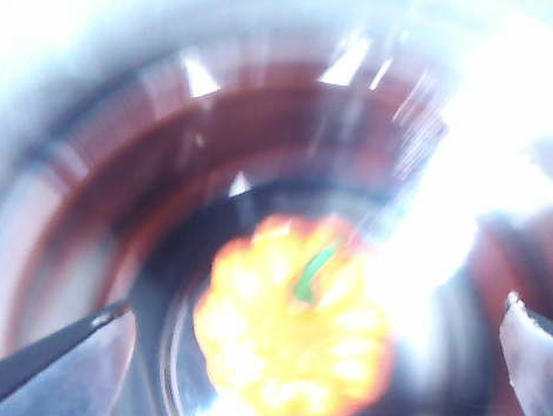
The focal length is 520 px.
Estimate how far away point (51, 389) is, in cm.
9.3
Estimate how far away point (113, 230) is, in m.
0.244
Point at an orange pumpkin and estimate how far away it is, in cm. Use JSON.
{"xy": [291, 330], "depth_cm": 19.1}
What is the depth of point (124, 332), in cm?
11.8
